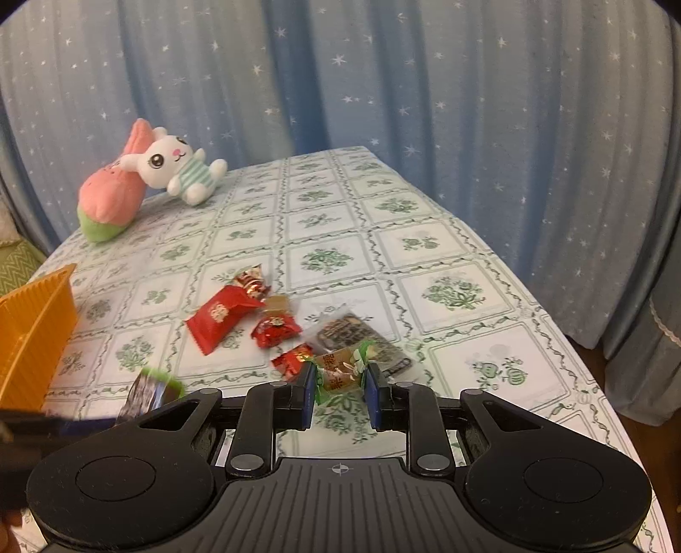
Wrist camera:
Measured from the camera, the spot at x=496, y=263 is 29 cm away.
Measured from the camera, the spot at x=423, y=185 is 79 cm away.
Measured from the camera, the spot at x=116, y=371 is 24 cm away.
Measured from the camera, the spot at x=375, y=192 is 44 cm away.
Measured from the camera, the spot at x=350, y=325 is 22 cm away.
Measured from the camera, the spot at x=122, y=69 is 59 cm away.
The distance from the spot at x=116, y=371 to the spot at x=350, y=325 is 23 cm.
